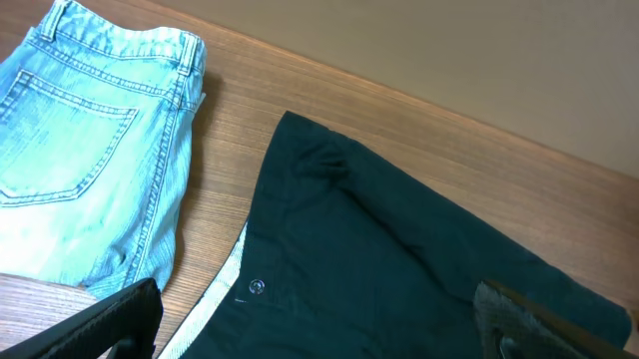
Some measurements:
Query: How far should the end effector advance along its axis to be level with the black fabric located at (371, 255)? A rough figure will do.
Result: 25 cm
Query: Quick one: gripper-relative move to the cloth located at (101, 81), all three components? A rough figure will do.
Result: Left: 24 cm, up: 1 cm, forward: 30 cm
Query: From the wrist camera view, is the small snap button on the gripper's left side? Yes or no?
Result: Yes
Query: State the lateral offset of the black fabric with respect to the gripper tips. A rough figure will do.
Result: Right: 6 cm
